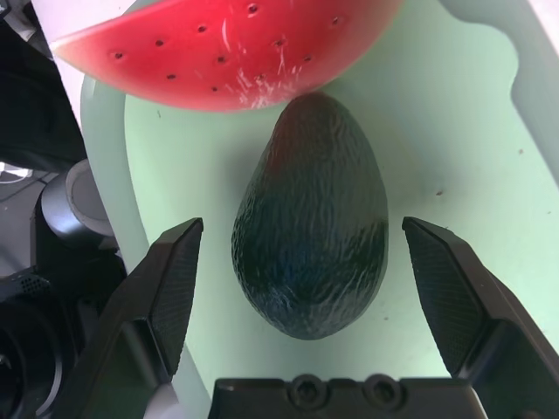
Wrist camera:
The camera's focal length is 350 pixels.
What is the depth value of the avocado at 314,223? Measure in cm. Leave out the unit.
10
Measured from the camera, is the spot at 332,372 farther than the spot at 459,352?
yep
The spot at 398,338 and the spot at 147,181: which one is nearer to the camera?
spot at 398,338
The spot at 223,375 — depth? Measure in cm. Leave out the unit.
18
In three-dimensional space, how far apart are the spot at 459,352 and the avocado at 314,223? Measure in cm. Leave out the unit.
5
